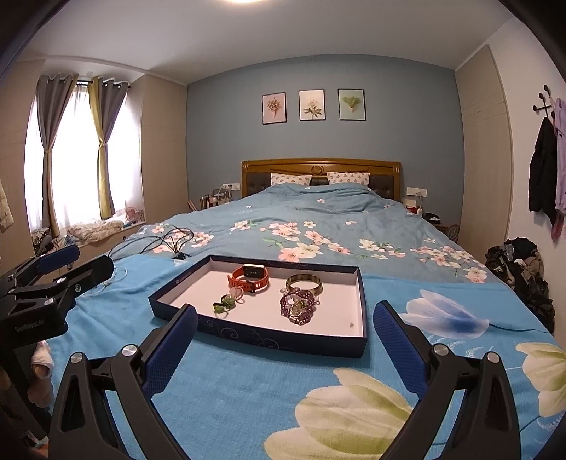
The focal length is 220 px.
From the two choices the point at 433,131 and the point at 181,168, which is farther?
the point at 181,168

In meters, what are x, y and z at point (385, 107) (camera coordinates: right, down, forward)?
(1.104, -1.504, 1.843)

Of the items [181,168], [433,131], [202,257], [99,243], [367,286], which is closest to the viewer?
[367,286]

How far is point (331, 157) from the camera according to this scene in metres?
2.21

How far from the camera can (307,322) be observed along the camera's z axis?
277 millimetres

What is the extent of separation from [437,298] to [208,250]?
2.131 feet

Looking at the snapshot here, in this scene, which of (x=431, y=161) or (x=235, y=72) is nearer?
(x=431, y=161)

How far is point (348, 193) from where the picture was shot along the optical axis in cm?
185.7

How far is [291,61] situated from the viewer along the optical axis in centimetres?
192.1

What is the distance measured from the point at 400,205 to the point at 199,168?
2522 mm

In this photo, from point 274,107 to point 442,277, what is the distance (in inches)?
96.88

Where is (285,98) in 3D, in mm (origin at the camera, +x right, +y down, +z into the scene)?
(17, -1710, 2115)

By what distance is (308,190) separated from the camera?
200.7 centimetres

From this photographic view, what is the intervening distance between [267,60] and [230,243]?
8.509ft

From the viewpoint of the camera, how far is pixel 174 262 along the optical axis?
47.1 centimetres

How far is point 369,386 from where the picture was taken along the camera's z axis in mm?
169

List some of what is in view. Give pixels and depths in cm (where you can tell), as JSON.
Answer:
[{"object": "purple beaded bracelet", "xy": [298, 306]}, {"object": "orange watch", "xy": [249, 277]}, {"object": "shallow dark blue box lid", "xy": [269, 338], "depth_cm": 22.7}, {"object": "brown-green bangle", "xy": [304, 284]}]

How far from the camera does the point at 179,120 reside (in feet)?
7.89
